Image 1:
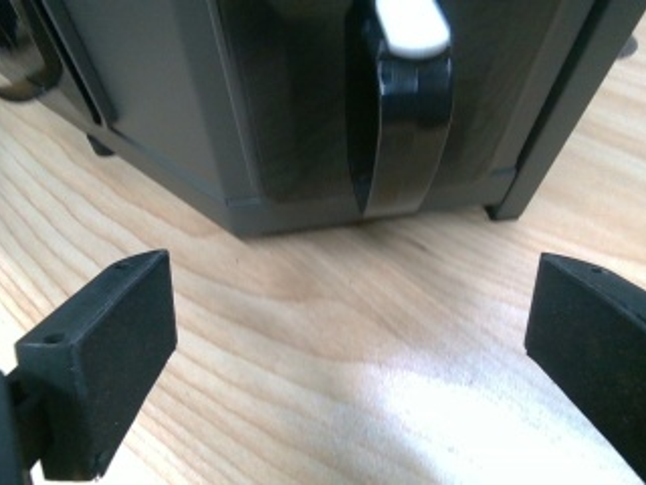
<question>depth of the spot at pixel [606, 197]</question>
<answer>23.5 cm</answer>
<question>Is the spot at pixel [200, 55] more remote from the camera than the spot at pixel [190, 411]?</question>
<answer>No</answer>
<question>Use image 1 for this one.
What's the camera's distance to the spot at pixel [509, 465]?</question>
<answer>15.7 cm</answer>
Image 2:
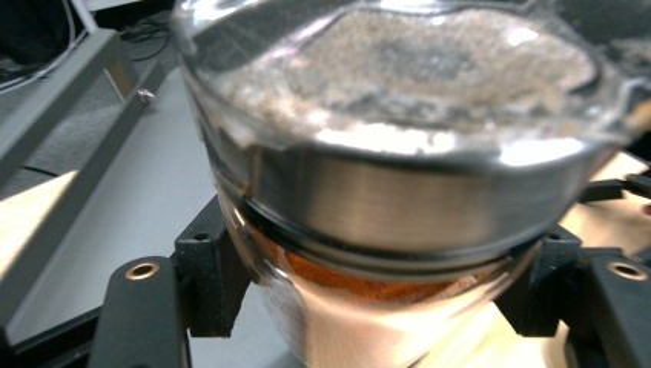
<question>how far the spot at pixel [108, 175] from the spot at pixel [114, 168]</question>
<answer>1.2 cm</answer>
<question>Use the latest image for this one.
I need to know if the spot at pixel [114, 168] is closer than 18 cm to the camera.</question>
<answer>No</answer>
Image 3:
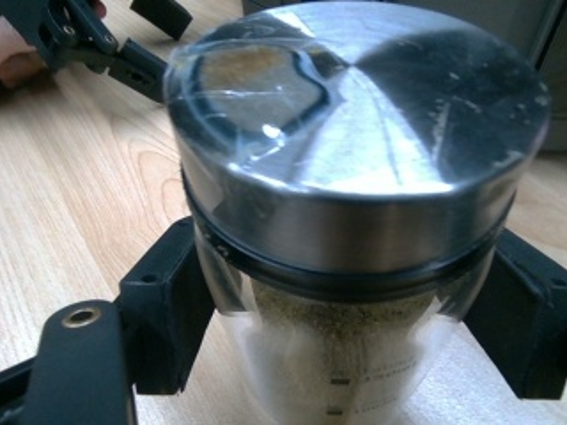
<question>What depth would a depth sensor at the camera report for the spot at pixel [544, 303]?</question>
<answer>6.5 cm</answer>
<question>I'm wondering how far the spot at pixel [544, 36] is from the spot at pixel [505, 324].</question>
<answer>14.6 cm</answer>
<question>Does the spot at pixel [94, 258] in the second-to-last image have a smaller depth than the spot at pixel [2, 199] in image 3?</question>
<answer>No</answer>
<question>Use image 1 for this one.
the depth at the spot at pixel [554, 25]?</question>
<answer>13.2 cm</answer>
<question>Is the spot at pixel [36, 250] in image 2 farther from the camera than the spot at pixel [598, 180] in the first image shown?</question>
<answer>Yes</answer>
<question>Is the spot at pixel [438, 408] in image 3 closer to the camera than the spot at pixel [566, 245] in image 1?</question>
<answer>Yes</answer>
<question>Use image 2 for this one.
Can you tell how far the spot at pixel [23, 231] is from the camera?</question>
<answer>34.0 cm</answer>
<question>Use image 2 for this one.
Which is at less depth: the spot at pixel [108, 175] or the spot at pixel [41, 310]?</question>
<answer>The spot at pixel [41, 310]</answer>
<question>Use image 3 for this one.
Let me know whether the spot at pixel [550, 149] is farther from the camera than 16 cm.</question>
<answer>Yes</answer>
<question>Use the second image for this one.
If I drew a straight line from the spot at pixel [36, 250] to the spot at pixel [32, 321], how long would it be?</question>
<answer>6.7 cm</answer>
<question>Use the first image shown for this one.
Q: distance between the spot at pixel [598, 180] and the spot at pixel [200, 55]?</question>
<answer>22.0 cm</answer>
